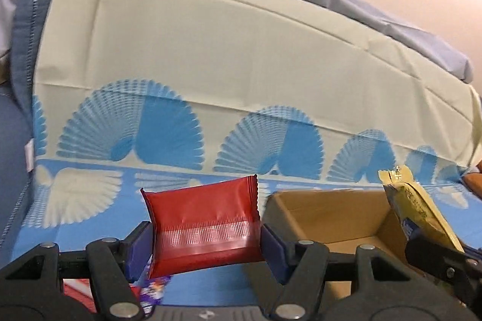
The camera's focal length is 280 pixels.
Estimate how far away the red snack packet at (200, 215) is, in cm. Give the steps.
Actual size ≈ 4.5 cm
Opposite edges: (197, 186), (207, 268)
Size in the image = √((207 − 197)² + (268 − 186)²) = 83 px
Depth = focal length × actual size ÷ size in the image = 280 × 4.5 ÷ 83 = 15.2 cm
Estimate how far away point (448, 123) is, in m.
0.76
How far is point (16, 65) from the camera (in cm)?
38.8
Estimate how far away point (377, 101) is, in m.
0.64
